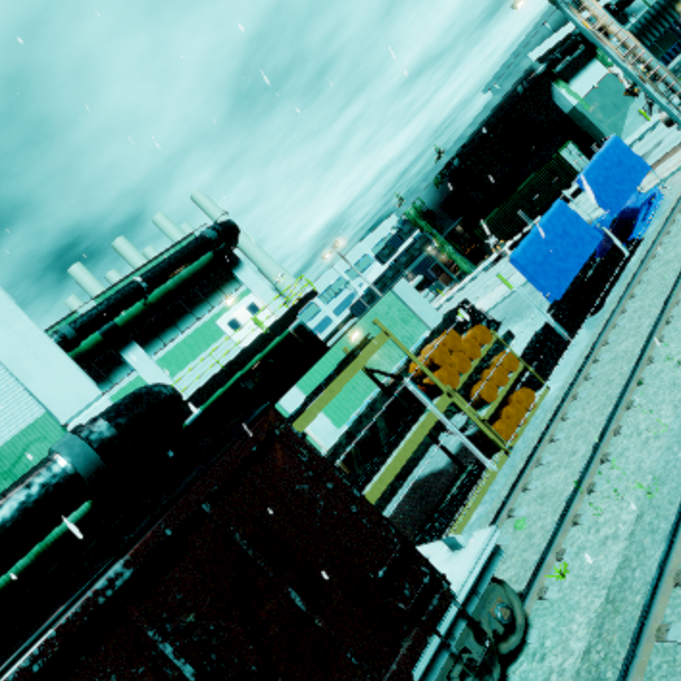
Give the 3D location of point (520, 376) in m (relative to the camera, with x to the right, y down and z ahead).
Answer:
(5.79, 1.16, 20.33)

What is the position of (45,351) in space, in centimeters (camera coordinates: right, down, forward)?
(-589, 21, 1194)

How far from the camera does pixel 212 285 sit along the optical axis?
3333cm

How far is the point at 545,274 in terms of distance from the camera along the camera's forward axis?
1916 cm

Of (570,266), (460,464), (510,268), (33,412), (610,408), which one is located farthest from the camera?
(510,268)

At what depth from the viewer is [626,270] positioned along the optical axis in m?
20.9

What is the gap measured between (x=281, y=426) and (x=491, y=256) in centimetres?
6007

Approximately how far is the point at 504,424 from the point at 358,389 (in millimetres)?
9332

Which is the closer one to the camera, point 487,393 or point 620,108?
point 487,393

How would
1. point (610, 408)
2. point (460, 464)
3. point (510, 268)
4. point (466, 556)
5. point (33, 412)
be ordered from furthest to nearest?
1. point (510, 268)
2. point (460, 464)
3. point (610, 408)
4. point (33, 412)
5. point (466, 556)

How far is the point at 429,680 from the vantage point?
298 inches

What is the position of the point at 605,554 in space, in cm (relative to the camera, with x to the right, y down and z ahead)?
(383, 313, 918)

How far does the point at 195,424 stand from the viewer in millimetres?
26923

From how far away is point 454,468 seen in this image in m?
18.2

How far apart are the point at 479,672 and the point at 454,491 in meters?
7.98

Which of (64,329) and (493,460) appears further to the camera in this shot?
(64,329)

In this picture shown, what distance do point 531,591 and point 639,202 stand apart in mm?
21870

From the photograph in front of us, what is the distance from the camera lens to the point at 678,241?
1832 centimetres

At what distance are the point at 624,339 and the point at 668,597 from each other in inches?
357

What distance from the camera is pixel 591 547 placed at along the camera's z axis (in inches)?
374

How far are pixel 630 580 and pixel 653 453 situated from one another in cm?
283

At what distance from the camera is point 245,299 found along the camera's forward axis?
110 ft
